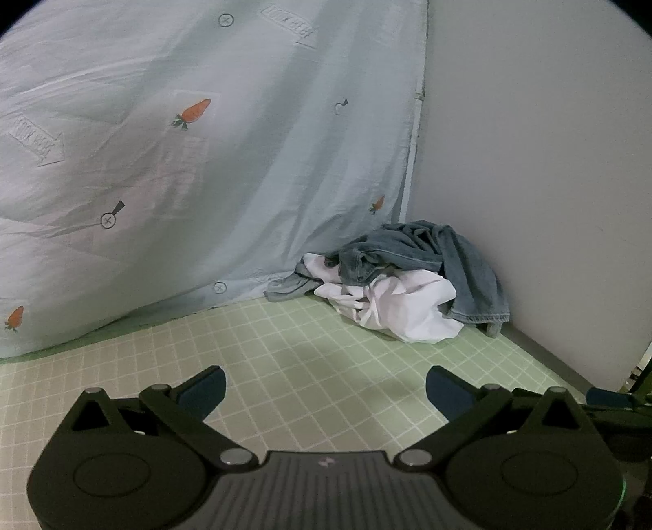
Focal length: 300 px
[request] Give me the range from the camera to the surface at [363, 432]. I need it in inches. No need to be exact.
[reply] Roughly 15 in from the viewpoint.
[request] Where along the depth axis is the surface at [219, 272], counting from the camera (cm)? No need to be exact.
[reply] 59 cm, roughly.
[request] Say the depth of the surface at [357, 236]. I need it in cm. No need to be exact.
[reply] I'd say 75 cm.
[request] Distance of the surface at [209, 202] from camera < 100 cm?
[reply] Yes.
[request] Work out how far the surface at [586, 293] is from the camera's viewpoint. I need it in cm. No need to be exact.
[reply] Somewhere near 45 cm.
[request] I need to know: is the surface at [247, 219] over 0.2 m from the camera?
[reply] Yes.
